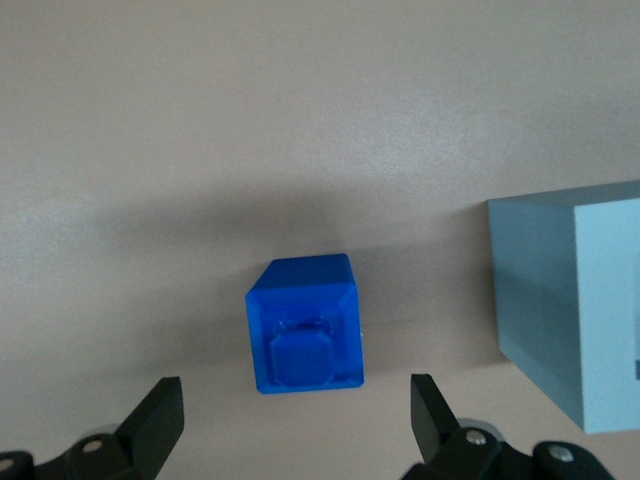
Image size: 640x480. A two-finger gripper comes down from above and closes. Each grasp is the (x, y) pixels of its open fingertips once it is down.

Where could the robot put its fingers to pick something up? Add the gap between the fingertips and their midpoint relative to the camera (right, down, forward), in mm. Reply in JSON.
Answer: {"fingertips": [[234, 322], [381, 314]], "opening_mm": 64, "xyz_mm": [-7, 34, 167]}

